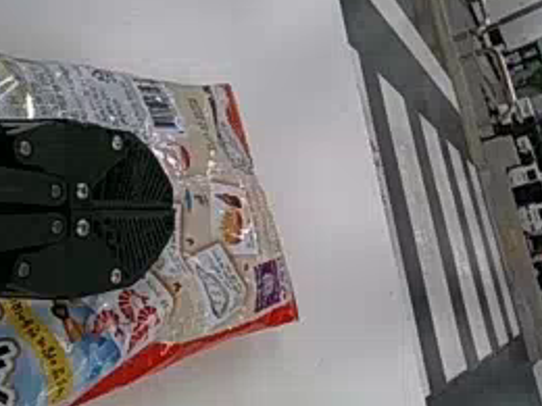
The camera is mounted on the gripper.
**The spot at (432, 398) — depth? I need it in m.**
2.524 meters.

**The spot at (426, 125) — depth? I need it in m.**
4.286 meters.

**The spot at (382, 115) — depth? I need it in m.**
3.200 meters.

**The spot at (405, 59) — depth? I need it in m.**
4.321 meters.

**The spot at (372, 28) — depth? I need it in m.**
3.635 meters.

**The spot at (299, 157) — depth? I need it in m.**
0.441 meters.

